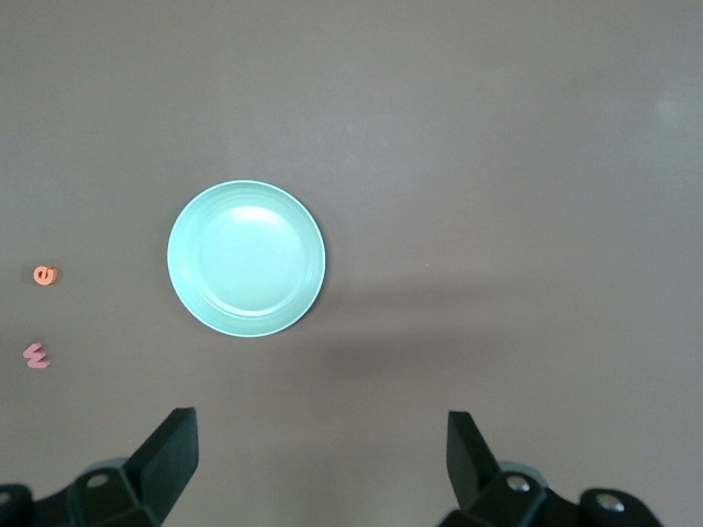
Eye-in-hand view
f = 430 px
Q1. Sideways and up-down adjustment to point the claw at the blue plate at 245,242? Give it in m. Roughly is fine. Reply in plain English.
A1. 0.13 meters left and 0.04 meters up, roughly.

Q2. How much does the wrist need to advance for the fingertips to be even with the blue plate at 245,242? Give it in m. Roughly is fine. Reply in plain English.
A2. Close to 0.40 meters.

